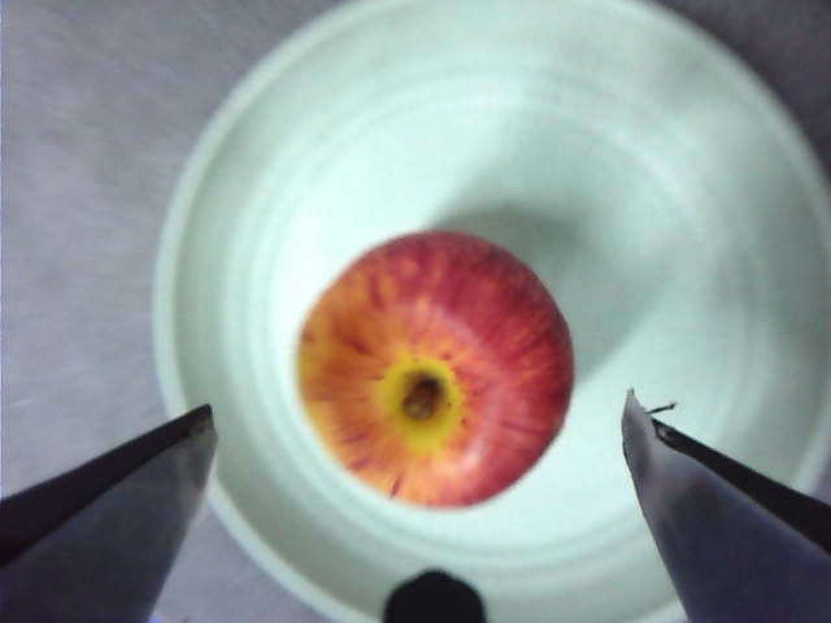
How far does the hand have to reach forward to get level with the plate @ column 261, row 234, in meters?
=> 0.084 m
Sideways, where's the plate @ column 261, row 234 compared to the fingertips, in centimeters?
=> left by 5.7 cm
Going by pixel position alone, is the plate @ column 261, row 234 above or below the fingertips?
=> above
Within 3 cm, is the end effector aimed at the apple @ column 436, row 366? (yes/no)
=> yes
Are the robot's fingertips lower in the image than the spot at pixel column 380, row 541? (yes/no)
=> no
